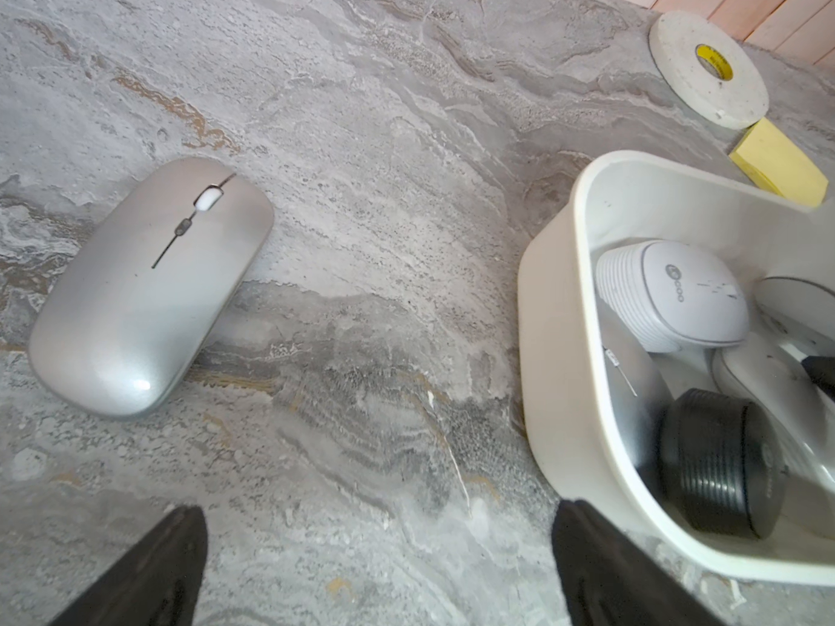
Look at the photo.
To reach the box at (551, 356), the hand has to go right.
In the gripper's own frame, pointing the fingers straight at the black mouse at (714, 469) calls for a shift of 13.7 cm to the right and 4.9 cm down.
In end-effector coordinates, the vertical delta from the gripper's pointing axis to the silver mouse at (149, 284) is 2.0 cm up.
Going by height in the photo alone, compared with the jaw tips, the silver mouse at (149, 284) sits higher.
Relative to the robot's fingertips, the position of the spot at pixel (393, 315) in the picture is higher.
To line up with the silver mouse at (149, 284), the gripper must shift left.
